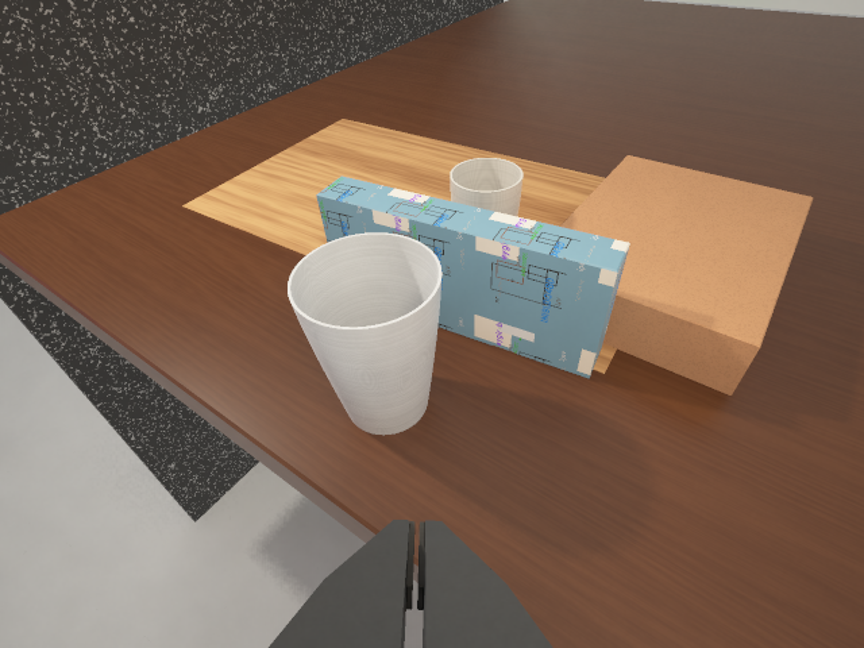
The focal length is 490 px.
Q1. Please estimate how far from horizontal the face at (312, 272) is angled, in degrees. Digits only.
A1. 86

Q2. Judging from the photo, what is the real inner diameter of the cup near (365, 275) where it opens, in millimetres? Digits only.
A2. 69

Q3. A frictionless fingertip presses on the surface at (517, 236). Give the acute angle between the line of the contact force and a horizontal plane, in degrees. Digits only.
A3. 89

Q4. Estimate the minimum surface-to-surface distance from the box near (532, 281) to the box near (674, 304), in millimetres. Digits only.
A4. 6

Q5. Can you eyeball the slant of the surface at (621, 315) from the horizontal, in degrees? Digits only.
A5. 90

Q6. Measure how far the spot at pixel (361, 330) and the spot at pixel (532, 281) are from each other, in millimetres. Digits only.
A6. 111

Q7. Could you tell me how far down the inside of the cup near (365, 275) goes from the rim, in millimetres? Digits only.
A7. 90

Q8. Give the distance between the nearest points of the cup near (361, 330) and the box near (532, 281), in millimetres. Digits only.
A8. 33

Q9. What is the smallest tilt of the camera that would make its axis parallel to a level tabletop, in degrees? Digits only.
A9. 44

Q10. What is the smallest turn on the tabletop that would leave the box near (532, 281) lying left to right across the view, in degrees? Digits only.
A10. 29

